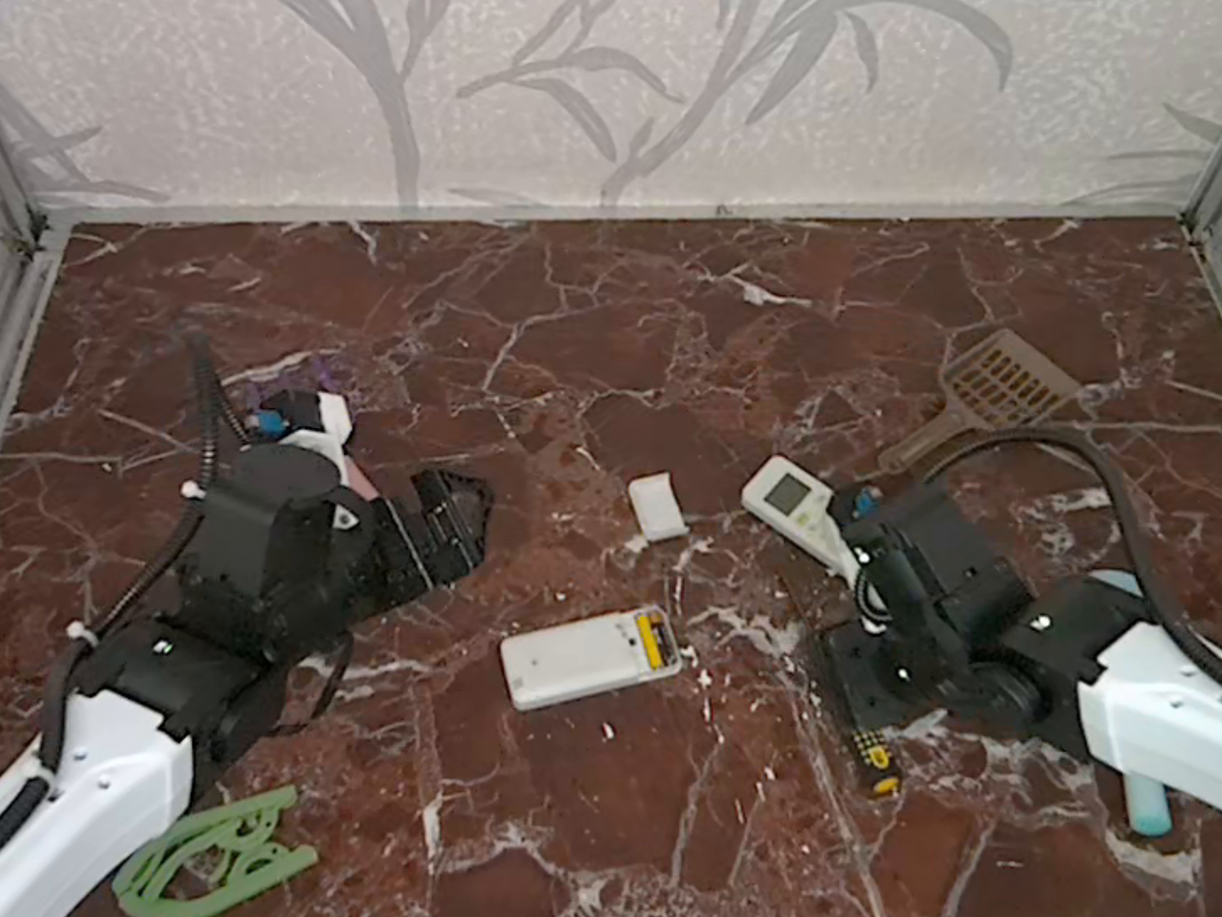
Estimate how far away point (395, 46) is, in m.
1.15
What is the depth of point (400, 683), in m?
0.94
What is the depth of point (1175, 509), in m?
1.04
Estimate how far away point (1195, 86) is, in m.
1.19
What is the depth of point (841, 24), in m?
1.13
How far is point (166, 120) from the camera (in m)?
1.20
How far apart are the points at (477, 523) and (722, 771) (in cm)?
28.4
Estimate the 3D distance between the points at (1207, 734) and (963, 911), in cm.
36.5
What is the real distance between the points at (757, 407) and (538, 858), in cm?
43.1
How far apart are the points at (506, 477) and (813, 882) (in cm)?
39.1
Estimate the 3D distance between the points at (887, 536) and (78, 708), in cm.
42.5
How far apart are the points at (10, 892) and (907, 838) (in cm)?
61.1
